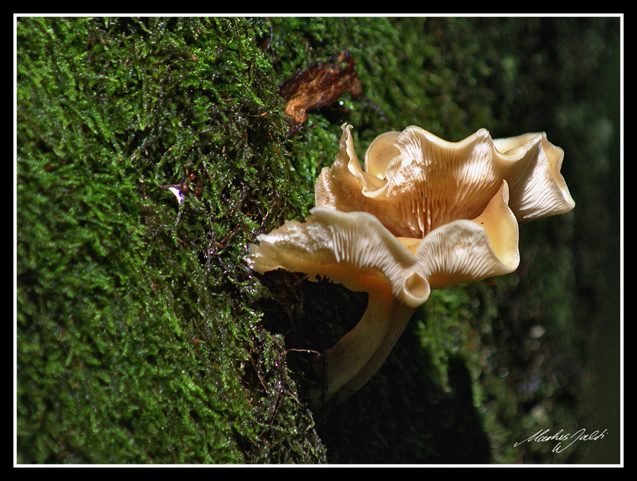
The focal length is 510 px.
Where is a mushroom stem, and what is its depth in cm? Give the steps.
Pixel: (356, 347)
Opposite edges: (315, 405), (393, 295)
Span in the image = √((393 − 315)² + (405 − 295)²) = 135 px
True span ≈ 3.8 cm
Depth = focal length × true span ÷ span in the image = 510 × 3.8 ÷ 135 = 14.4 cm
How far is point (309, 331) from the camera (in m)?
0.151
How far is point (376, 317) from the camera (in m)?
0.144
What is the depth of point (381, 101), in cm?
20.8
